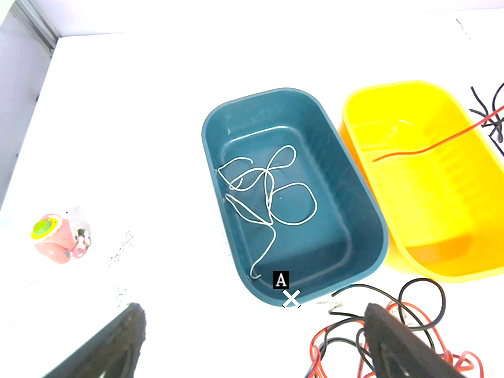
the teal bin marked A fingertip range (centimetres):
13
